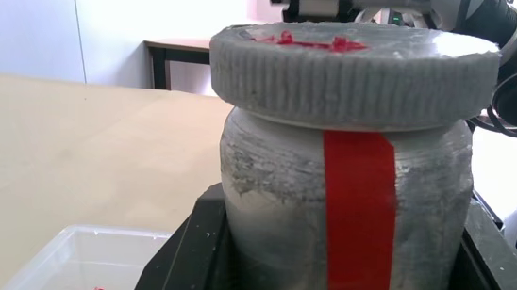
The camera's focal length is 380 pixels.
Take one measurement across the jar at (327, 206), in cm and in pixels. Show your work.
True size ≈ 4.1 cm
Edge pixels: (226, 206), (467, 206)
Size in pixels = 467 − 226 = 241 px
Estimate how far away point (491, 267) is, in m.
0.060
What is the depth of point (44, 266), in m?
0.224
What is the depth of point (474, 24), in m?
0.290
